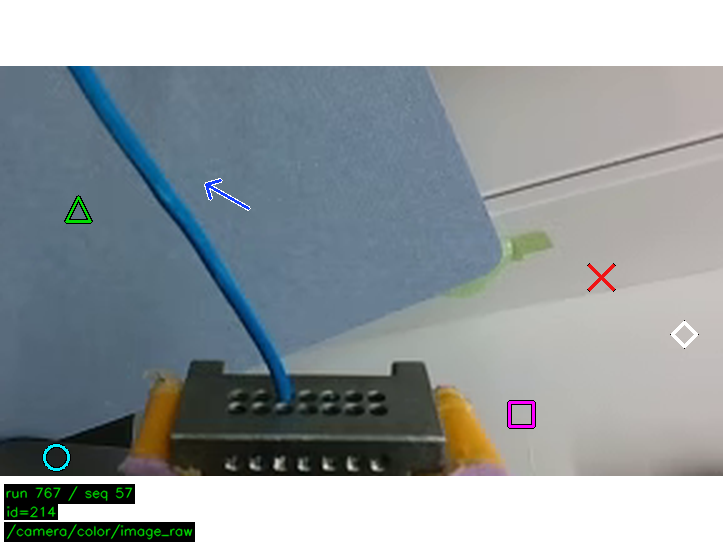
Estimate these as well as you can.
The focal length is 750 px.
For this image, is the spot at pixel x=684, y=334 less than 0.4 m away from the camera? no
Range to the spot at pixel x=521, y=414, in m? 0.877 m from the camera.
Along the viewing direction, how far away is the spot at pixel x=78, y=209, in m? That's 0.692 m.
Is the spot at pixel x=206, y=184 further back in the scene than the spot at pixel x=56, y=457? no
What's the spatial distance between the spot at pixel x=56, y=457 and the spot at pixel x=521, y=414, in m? I'd say 0.546 m.
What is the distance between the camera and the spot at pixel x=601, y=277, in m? I'd say 0.867 m.
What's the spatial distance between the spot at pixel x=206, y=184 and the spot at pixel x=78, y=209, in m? Estimated: 0.125 m.
